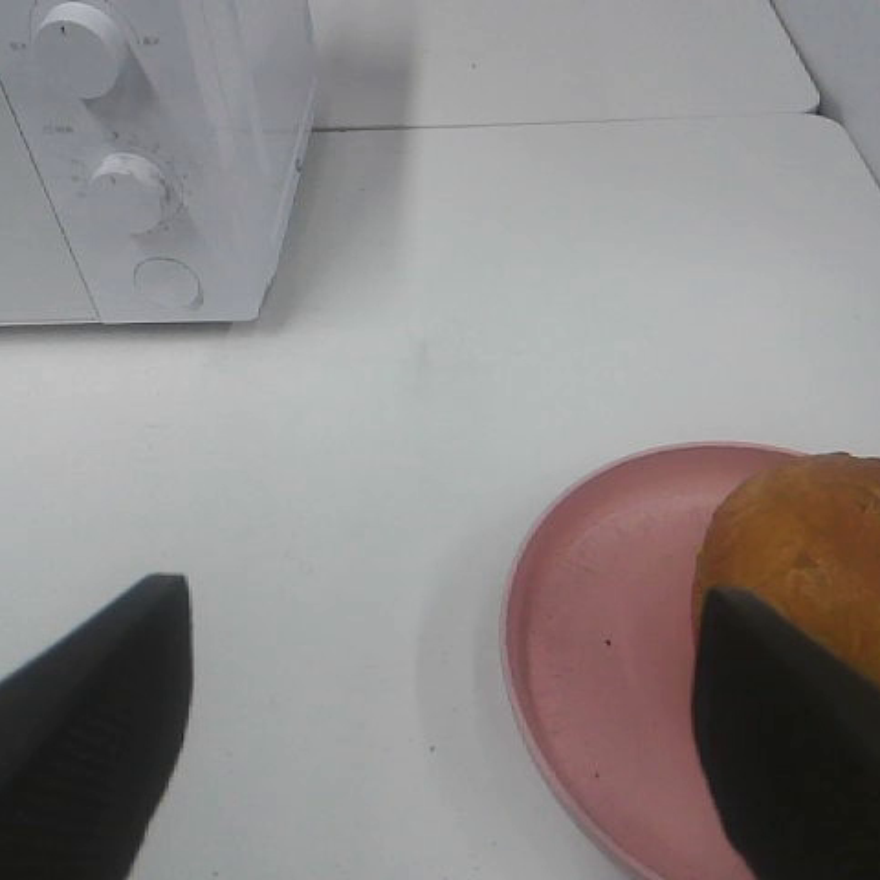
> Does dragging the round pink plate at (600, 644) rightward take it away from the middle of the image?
yes
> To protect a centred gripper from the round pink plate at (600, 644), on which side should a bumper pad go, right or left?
right
